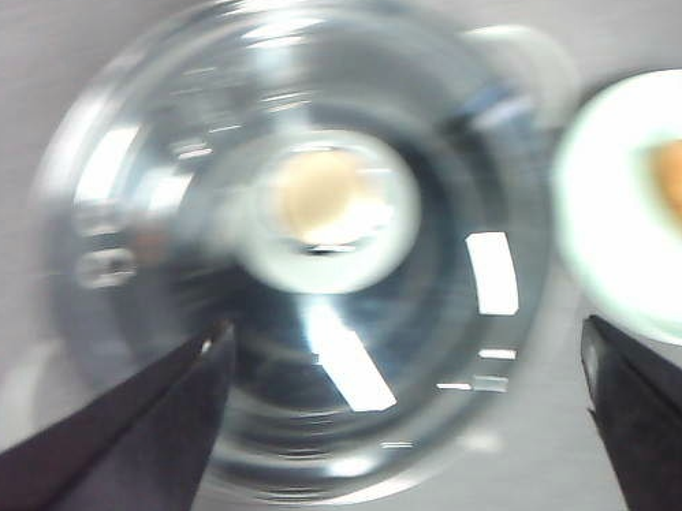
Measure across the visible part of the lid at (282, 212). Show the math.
True size ≈ 23.6 cm
Endpoints: (137, 42), (462, 422)
Size in pixels = √((462 - 137)² + (422 - 42)²) = 500 px
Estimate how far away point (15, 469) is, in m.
0.075
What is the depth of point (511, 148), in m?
0.334
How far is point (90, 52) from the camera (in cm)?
43.9
